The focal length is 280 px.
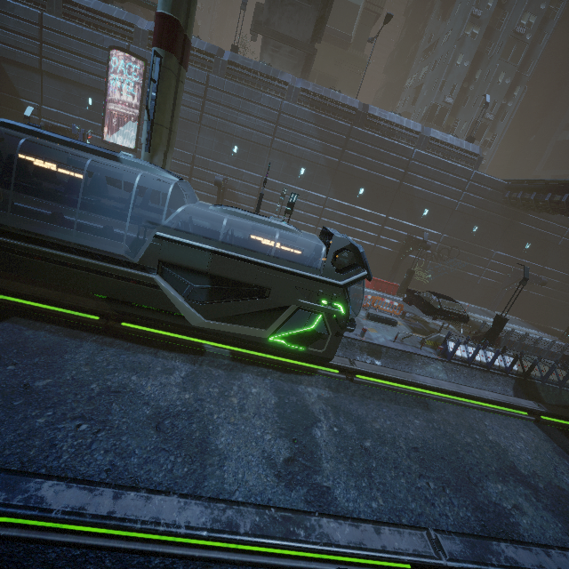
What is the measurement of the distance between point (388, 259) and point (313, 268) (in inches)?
827

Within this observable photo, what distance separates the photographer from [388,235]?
27312 millimetres

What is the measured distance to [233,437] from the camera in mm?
8164

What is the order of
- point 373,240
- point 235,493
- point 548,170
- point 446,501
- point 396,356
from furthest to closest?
point 548,170, point 373,240, point 396,356, point 446,501, point 235,493

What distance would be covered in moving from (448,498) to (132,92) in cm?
3039

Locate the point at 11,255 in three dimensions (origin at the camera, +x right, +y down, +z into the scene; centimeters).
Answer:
(-863, -91, 898)

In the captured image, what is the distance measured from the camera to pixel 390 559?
5.83 meters

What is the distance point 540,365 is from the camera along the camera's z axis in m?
16.4

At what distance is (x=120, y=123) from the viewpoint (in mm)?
23047

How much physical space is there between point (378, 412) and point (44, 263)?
12832 millimetres

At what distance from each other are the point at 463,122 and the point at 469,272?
22.8 m

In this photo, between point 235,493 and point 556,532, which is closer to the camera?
point 235,493

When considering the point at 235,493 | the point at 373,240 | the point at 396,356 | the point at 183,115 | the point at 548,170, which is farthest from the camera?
the point at 548,170

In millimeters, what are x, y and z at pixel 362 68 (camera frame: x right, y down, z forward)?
(11100, -30889, 40594)

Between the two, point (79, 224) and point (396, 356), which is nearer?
point (79, 224)

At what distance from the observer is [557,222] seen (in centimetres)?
2786

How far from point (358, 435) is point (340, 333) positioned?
3.52 metres

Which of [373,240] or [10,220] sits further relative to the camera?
[373,240]

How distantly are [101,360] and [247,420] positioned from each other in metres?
5.20

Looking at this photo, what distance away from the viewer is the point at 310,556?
5.88 meters

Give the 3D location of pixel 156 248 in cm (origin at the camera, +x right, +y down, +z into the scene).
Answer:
(-413, -116, 915)

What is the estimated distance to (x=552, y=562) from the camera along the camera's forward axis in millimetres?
6758

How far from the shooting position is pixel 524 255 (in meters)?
29.1
